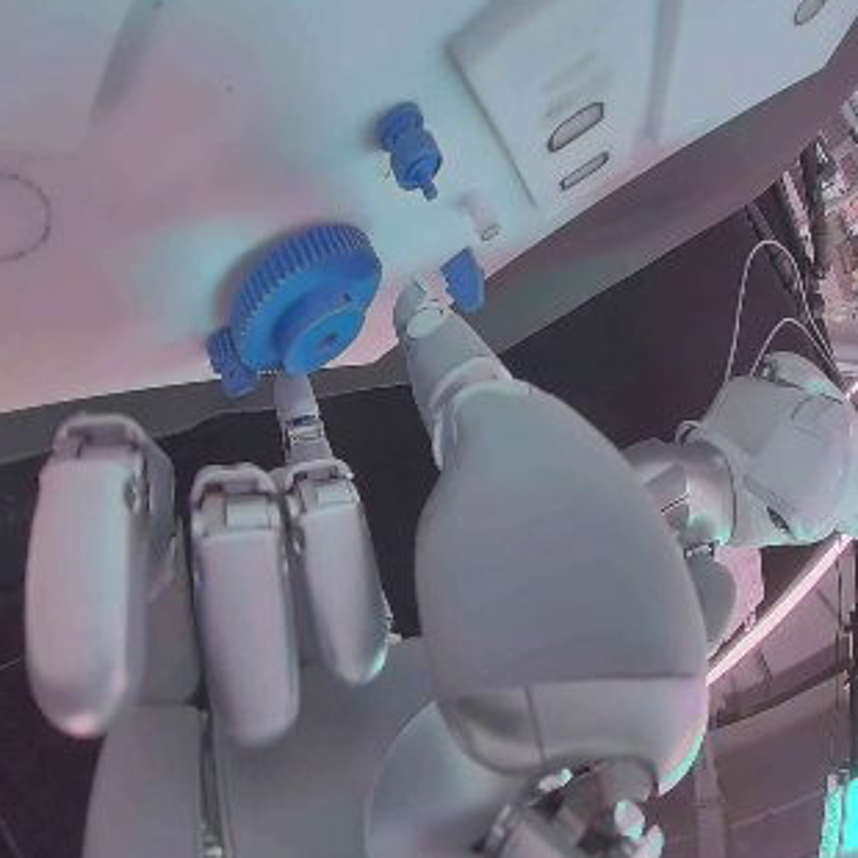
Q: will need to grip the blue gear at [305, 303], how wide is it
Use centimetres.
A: 5.9cm
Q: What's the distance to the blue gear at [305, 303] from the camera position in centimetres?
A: 12.4cm
